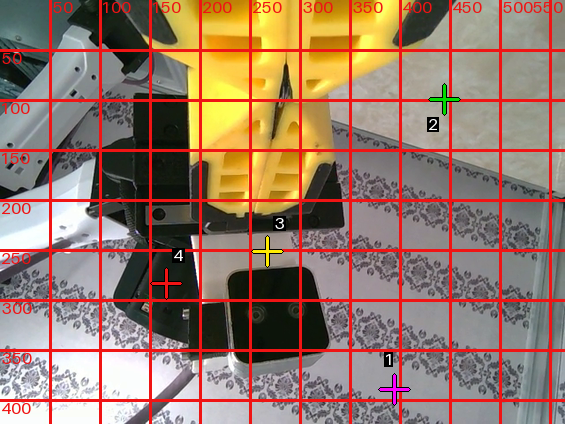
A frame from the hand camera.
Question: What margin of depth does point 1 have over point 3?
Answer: 42.2 centimeters

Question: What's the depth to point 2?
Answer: 50.8 centimeters

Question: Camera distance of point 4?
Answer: 22.2 centimeters

